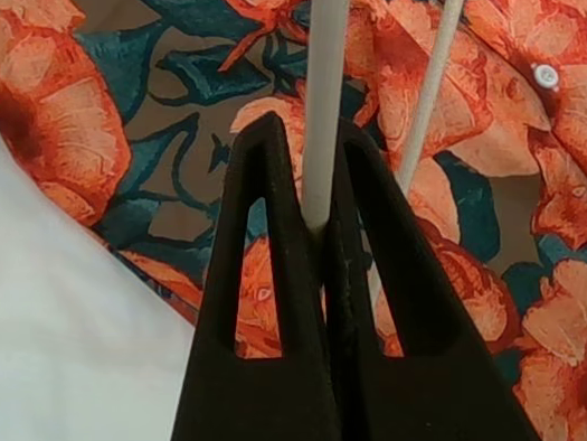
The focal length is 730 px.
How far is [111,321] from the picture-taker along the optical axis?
0.317 meters

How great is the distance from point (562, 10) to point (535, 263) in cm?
13.1

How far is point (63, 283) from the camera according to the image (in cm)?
31.6

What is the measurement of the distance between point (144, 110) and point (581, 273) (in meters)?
0.216

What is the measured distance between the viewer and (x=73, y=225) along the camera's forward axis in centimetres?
32.1

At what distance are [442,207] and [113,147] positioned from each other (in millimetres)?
153

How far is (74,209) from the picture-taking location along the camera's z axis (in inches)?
12.52

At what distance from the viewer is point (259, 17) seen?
33.7 cm

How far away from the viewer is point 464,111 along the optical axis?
0.340 meters

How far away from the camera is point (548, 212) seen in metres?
0.353

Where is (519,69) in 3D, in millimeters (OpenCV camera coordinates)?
(108, -73, 355)

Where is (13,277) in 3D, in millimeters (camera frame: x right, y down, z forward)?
(-123, 25, 313)

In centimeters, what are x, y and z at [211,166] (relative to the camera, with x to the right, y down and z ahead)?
(-3.9, -2.6, 33.6)

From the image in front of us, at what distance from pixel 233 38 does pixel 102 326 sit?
14.4cm

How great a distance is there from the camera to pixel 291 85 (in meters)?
0.339

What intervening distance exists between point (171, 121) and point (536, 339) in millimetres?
188

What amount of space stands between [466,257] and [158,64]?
0.164 m

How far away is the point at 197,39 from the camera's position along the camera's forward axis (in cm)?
33.0
